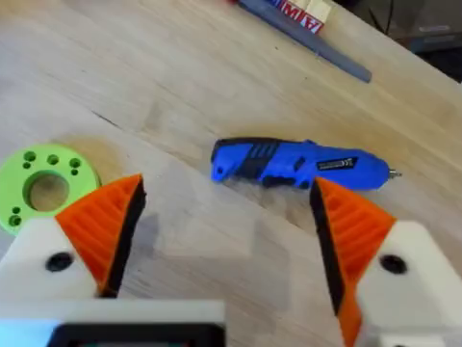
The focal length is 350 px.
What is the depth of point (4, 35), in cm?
35.8
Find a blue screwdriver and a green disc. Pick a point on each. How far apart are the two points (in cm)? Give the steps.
Blue screwdriver: at (275, 162), depth ≈ 34.7 cm
Green disc: at (46, 159), depth ≈ 31.9 cm
Offset in the image plane ≈ 21.2 cm
Depth offset = 34.7 - 31.9 = 2.8 cm
Distance = √(offset in the image plane² + depth offset²) = √(21.2² + 2.8²) = 21.4 cm
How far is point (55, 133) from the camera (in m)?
0.35
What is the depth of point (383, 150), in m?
0.45
